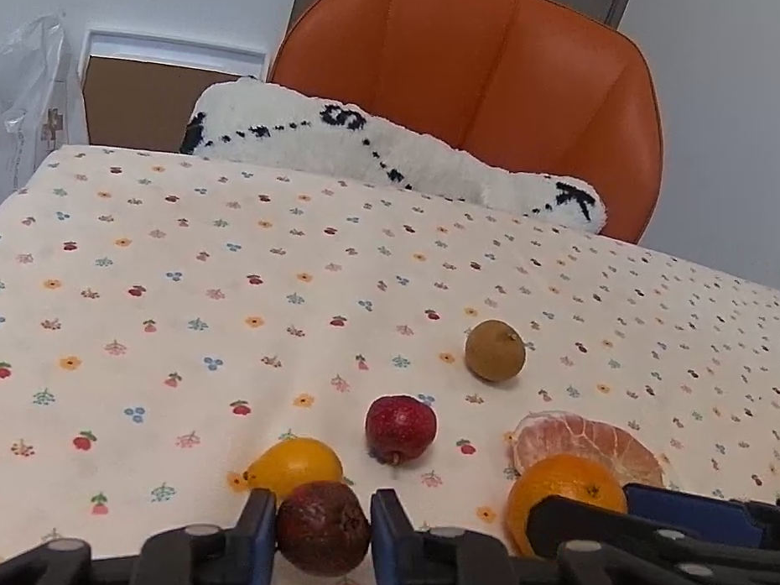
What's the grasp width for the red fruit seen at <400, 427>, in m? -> 0.025 m.
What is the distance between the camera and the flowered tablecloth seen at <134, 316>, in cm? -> 24.4 cm.
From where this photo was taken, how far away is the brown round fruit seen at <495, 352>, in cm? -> 26.3 cm.
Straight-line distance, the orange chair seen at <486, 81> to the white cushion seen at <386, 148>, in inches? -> 7.6 in.
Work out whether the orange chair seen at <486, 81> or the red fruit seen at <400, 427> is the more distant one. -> The orange chair.
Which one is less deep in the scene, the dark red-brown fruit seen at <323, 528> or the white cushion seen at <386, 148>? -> The dark red-brown fruit.
